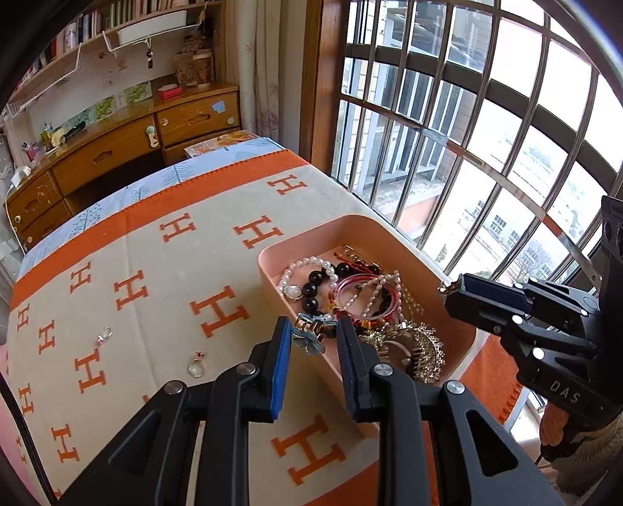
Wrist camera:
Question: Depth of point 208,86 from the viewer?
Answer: Roughly 77.2cm.

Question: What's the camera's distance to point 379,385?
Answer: Somewhere near 7.2cm.

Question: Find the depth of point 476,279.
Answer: Point 476,279 sits about 13.7cm away.

